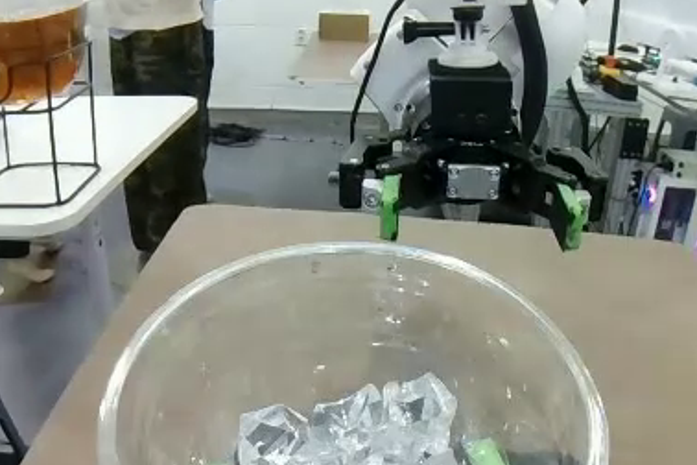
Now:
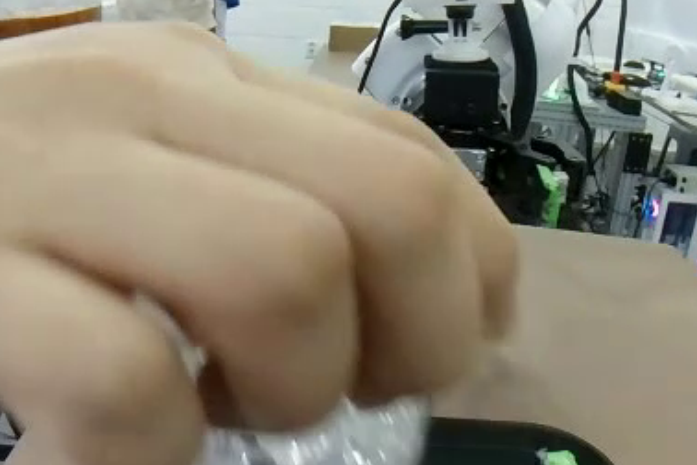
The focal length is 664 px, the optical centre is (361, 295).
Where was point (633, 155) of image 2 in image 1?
[630, 141]
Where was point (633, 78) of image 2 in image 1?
[628, 62]
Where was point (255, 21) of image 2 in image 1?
[243, 10]
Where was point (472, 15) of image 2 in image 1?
[481, 17]
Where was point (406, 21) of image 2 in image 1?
[409, 23]
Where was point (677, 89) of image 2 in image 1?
[673, 73]
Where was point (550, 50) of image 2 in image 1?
[561, 51]
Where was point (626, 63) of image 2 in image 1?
[620, 47]
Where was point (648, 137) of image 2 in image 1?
[644, 122]
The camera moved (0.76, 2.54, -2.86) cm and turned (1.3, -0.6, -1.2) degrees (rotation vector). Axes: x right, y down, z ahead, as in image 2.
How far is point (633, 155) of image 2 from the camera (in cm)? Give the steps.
Match in image 1: (630, 141)
Lens distortion: too large to triangulate
Estimated depth ~ 206.2 cm
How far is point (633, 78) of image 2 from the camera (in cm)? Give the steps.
Match in image 1: (628, 62)
Lens distortion: too large to triangulate
Estimated depth ~ 212.8 cm
